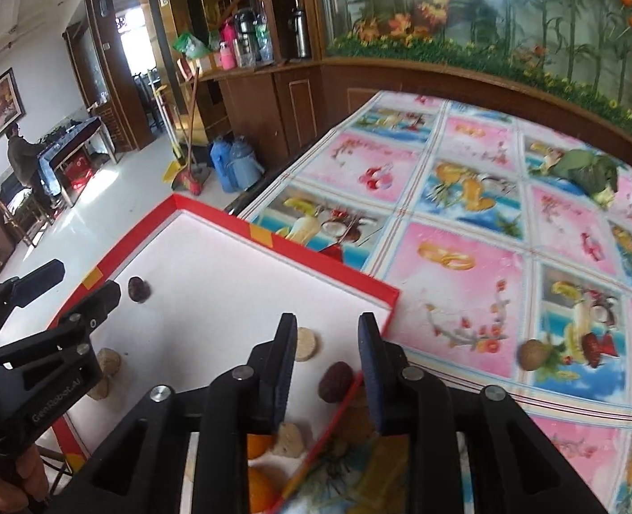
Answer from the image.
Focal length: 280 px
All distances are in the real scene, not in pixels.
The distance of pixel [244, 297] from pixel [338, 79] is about 1.29m.
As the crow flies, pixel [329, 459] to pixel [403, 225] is 0.21m.
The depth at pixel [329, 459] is 0.14m.
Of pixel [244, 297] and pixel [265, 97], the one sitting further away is pixel [265, 97].
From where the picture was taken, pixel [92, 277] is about 0.21m away.
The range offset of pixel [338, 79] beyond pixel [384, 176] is 0.82m.
